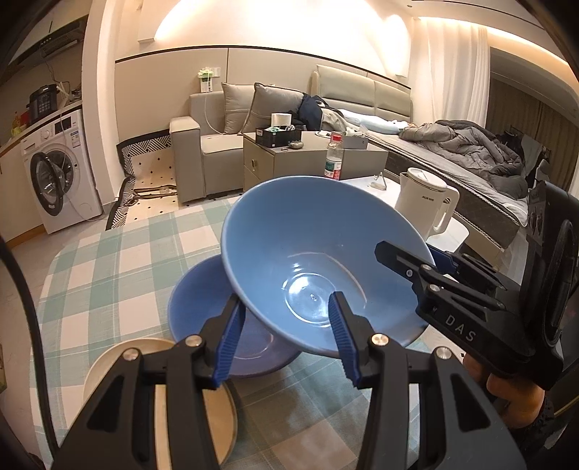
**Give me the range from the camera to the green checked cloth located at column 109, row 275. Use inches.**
13.5

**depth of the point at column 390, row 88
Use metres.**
2.302

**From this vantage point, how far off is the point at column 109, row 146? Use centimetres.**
116.9

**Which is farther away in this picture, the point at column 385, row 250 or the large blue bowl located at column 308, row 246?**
large blue bowl located at column 308, row 246

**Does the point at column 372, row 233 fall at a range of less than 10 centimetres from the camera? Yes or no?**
no

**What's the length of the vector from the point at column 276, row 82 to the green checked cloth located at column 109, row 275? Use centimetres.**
223.0

